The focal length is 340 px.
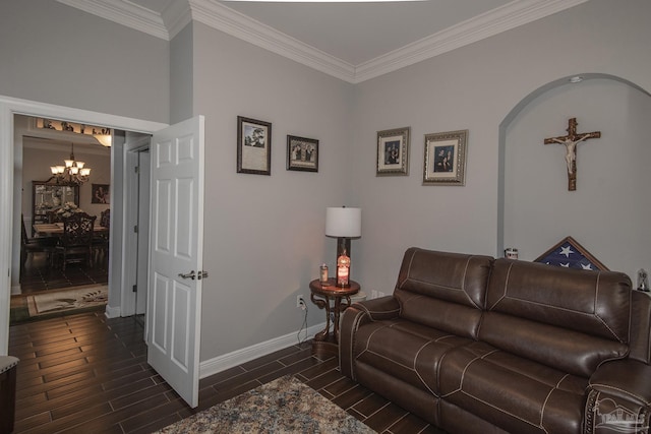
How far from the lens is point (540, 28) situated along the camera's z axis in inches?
104

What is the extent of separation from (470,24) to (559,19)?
665 mm

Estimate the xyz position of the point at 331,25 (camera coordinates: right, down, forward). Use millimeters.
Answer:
(50, -1716, 3008)

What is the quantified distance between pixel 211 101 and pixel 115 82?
0.76m

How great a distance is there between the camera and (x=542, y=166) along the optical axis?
2.82 metres

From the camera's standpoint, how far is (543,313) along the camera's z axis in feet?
7.20

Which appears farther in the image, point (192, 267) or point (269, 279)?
point (269, 279)

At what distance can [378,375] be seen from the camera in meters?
2.45

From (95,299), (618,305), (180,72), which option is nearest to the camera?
(618,305)

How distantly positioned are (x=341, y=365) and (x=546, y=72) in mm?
2836

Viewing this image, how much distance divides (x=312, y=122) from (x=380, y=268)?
1781 mm

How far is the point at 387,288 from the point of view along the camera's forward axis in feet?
12.1

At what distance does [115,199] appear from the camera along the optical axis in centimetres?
414

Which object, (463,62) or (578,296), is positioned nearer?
(578,296)

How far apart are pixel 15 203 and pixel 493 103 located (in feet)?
21.2

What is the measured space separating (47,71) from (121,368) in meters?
2.43

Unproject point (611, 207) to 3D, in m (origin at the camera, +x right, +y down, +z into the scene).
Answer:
(2.13, -0.07, 2.49)

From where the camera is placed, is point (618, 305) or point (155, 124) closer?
point (618, 305)

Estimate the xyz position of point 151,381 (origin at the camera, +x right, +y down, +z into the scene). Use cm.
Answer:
(-141, 133, 270)

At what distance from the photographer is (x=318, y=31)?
3105 mm

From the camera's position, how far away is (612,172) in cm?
249

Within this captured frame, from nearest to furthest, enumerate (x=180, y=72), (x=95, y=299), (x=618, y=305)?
(x=618, y=305), (x=180, y=72), (x=95, y=299)

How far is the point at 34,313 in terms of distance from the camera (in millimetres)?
4125
